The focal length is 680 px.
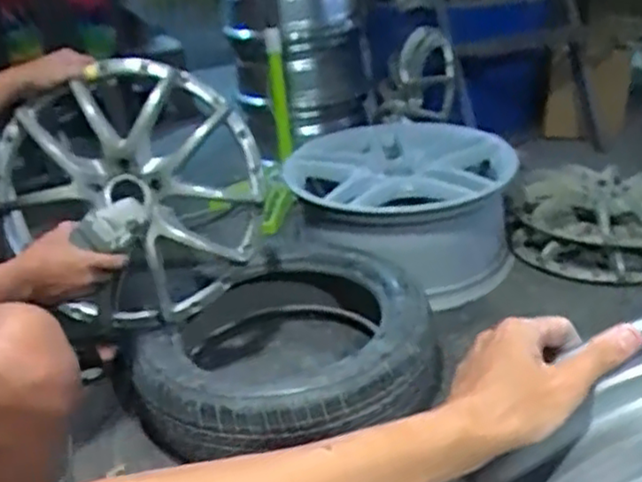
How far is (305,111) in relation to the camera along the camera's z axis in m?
2.243

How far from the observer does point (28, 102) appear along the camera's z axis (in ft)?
4.025

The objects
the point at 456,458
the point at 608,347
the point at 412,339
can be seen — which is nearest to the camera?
the point at 456,458

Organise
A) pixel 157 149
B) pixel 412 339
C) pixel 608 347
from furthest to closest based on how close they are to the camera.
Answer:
1. pixel 157 149
2. pixel 412 339
3. pixel 608 347

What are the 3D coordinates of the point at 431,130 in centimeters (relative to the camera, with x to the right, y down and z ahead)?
(26.7, -26.5, 163.6)

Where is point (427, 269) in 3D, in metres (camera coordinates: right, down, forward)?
(0.228, 0.062, 1.457)

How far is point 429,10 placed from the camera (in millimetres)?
1991

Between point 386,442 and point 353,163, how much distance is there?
1.295 meters

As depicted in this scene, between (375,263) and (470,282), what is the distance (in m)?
0.276

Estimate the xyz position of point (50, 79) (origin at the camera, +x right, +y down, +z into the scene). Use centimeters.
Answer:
(-44.9, -26.8, 114.3)

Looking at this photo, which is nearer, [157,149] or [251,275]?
[157,149]

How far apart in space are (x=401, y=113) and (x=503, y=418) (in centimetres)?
179.2

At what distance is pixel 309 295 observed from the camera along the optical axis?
1.432 m

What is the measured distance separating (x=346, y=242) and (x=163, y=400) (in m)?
0.523

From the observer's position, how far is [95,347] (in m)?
1.347

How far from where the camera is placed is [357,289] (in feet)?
4.642

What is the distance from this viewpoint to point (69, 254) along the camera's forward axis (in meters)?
0.923

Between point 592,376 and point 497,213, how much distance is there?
1047mm

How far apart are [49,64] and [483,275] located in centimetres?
94.6

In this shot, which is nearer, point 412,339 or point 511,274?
point 412,339

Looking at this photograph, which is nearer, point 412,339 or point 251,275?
point 412,339

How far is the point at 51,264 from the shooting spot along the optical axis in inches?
35.94

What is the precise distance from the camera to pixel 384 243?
1.415 m
